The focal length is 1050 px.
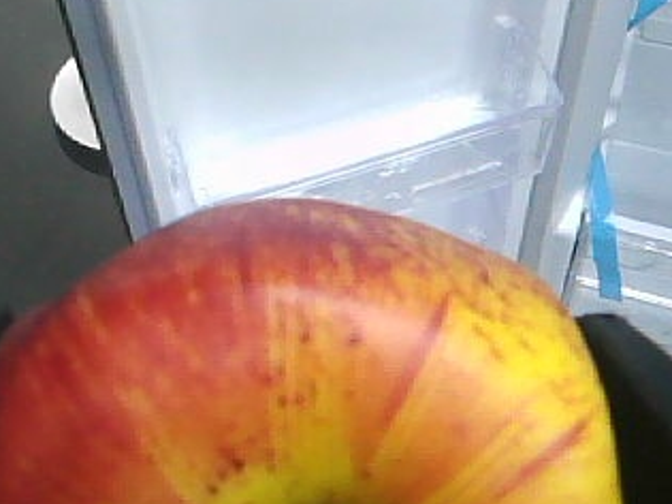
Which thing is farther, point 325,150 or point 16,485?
point 325,150

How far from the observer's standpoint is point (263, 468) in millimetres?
92

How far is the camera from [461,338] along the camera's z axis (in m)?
0.095

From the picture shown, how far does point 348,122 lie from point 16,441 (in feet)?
2.315

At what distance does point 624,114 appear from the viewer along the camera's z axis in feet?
4.761

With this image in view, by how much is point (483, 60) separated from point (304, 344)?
28.68 inches

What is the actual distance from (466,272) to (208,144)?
2.139ft

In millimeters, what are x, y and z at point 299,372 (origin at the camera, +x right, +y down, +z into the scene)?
(-3, 10, 91)

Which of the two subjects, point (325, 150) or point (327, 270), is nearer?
point (327, 270)

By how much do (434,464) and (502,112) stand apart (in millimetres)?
722

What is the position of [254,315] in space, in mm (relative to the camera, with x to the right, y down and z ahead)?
(-7, 5, 93)

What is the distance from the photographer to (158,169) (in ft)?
2.386

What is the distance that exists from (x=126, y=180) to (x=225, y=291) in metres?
0.687

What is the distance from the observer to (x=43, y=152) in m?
1.747

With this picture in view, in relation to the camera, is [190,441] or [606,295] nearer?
[190,441]

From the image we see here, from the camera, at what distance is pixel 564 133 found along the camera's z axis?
2.986 feet

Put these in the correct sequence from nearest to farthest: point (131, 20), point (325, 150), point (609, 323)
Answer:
point (609, 323)
point (131, 20)
point (325, 150)

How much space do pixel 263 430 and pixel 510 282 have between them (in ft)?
0.102

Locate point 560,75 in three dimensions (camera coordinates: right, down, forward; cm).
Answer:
(17.3, -13.6, 81.0)

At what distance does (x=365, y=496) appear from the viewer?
0.306 ft

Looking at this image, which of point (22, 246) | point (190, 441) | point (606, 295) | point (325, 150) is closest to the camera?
point (190, 441)

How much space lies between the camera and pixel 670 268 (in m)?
1.218

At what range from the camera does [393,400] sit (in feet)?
0.303
